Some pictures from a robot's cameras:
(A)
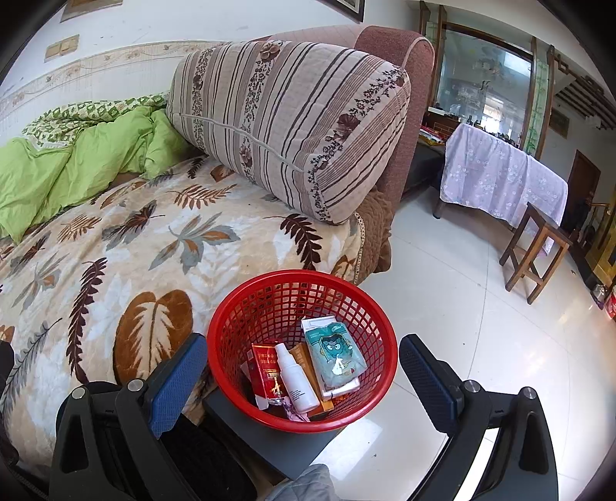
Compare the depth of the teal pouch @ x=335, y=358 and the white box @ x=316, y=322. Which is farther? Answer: I'd go with the white box.
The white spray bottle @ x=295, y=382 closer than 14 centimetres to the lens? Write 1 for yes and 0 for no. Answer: 0
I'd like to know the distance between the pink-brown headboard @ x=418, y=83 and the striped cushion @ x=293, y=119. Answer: Roughly 44.9 centimetres in a straight line.
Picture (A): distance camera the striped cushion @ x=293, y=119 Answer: The depth is 34.8 centimetres.
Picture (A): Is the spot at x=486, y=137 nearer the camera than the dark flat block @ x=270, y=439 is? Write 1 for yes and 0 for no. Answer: 0
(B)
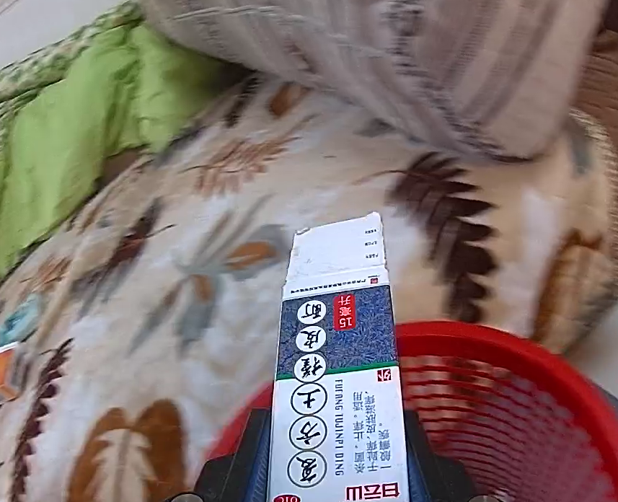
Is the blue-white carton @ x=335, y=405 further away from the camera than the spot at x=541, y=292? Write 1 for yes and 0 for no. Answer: 0
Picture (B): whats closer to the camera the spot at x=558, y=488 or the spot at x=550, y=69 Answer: The spot at x=558, y=488 is nearer.
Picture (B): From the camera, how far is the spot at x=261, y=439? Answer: It's about 10.1 centimetres away.
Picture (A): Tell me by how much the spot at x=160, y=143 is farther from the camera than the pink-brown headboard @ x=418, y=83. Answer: 11.4 centimetres farther.
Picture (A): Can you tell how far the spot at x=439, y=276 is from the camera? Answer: Depth: 104.8 centimetres.
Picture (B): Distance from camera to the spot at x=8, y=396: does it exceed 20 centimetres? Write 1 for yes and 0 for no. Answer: 1
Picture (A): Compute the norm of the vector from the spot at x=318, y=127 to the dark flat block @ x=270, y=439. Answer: It's about 49.1 centimetres.
